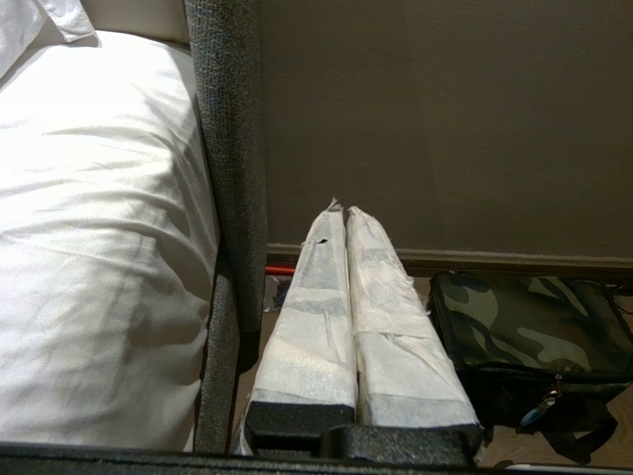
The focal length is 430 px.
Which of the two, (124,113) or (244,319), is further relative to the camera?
(244,319)

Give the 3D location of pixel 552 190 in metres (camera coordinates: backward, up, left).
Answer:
(-0.851, 0.091, -0.462)

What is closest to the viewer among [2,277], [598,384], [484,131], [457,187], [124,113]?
[2,277]

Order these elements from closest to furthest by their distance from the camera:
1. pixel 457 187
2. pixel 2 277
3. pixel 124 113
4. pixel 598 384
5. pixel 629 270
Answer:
1. pixel 2 277
2. pixel 124 113
3. pixel 598 384
4. pixel 457 187
5. pixel 629 270

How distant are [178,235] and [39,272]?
13.2 cm

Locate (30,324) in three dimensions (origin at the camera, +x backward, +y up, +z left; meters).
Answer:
(-0.221, -0.047, 0.154)

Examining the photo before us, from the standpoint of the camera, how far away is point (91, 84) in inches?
15.21

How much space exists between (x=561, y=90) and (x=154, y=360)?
72.8 centimetres

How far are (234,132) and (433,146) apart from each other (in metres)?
0.45

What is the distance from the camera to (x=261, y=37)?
25.34 inches

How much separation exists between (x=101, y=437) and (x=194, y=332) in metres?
0.18

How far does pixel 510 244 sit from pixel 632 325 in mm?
314

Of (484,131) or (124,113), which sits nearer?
(124,113)

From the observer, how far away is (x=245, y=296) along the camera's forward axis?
2.186 feet

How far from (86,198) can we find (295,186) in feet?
1.88

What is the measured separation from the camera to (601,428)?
0.68 meters

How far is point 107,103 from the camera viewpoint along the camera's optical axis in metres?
0.37

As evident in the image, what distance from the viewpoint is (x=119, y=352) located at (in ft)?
0.85

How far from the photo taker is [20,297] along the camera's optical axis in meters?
0.23

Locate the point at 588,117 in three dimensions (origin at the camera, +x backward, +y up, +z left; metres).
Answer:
(-0.739, 0.203, -0.461)

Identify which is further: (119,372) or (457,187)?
(457,187)

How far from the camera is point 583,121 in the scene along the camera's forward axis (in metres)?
0.74

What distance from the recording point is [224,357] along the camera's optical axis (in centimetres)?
57.5
